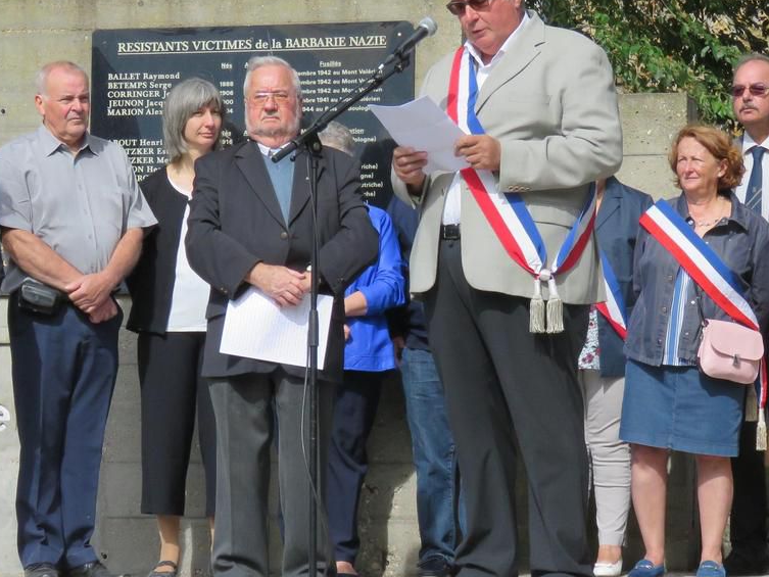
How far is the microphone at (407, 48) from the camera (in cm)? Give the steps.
Opposite edges: (433, 20), (387, 73)
Actual span across the view ≈ 22.9 cm
Span in pixels = sqrt((433 - 387)^2 + (73 - 20)^2) = 70 px
Focal length ≈ 1960 px
Depth = focal length * actual span / span in pixels = 1960 * 22.9 / 70 = 641.2 cm
